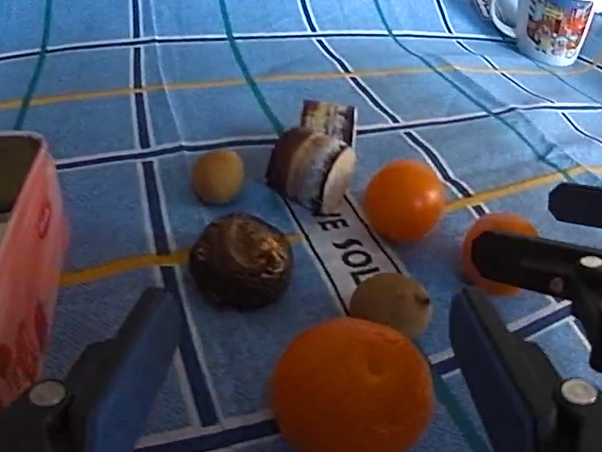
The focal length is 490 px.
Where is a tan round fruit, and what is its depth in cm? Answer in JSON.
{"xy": [216, 176], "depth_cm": 21.3}
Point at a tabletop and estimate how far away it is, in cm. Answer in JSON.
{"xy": [485, 69], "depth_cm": 41.4}
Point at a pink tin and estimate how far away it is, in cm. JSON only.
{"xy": [6, 262], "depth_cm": 12.1}
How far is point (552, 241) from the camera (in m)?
0.143
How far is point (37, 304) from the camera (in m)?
0.141
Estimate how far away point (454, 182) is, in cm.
25.9
